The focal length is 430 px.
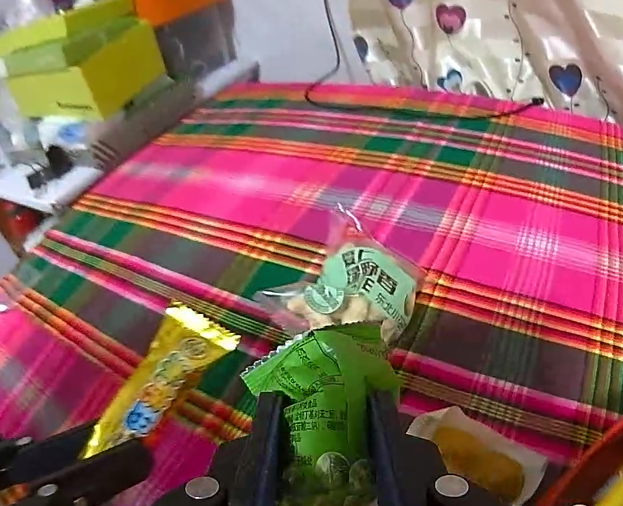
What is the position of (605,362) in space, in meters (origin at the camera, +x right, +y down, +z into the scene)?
(0.177, 0.062, 0.210)

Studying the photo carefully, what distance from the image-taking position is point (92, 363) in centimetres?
28.5

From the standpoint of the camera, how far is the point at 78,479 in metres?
0.127

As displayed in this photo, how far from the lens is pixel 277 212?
0.375 meters

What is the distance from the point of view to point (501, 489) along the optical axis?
0.161m

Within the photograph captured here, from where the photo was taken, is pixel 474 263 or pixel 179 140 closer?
pixel 474 263

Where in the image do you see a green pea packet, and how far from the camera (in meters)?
[324, 411], 0.107 meters

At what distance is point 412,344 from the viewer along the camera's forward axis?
0.251 meters

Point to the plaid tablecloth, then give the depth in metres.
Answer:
(499, 207), 0.331 metres

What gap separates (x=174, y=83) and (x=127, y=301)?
1.501 ft

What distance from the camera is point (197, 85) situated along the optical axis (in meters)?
0.734

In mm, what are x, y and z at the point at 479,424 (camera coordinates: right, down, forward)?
(84, 84, 191)

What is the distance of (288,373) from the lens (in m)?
0.122

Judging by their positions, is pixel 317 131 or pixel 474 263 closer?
pixel 474 263

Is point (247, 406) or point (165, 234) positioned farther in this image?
point (165, 234)

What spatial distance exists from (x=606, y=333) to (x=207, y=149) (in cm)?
45.4

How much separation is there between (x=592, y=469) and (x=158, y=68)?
27.82 inches

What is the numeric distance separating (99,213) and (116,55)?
25.3 cm

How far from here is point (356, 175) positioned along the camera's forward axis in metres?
0.399

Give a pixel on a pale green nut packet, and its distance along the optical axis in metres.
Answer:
(359,298), 0.233 metres
